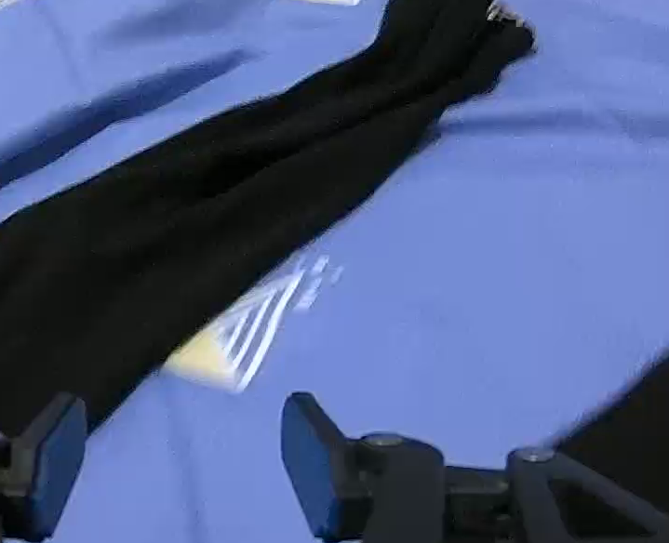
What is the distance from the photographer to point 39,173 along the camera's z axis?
47.6 cm

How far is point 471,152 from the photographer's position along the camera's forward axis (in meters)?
0.345

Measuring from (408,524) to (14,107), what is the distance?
19.74 inches

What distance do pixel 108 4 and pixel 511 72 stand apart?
33.1cm

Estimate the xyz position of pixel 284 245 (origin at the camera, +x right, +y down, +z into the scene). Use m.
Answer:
(-0.024, -0.013, 0.329)

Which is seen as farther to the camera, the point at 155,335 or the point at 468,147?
the point at 468,147

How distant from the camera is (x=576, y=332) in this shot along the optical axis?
0.820ft

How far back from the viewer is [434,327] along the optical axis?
27.2 cm

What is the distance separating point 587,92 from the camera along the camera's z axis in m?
0.346

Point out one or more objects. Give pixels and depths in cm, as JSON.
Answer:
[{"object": "blue patterned bedsheet", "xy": [614, 131], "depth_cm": 32.0}]

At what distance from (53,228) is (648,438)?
305 mm

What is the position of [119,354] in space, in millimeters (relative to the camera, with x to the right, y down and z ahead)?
(-94, 37, 297)

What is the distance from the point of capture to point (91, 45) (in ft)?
1.644

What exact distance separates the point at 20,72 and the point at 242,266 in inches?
12.15

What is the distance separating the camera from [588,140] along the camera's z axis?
0.322 metres

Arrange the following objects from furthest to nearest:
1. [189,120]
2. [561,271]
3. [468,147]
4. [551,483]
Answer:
[189,120] → [468,147] → [561,271] → [551,483]

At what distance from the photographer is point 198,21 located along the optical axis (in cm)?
51.3

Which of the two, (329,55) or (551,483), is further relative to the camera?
(329,55)
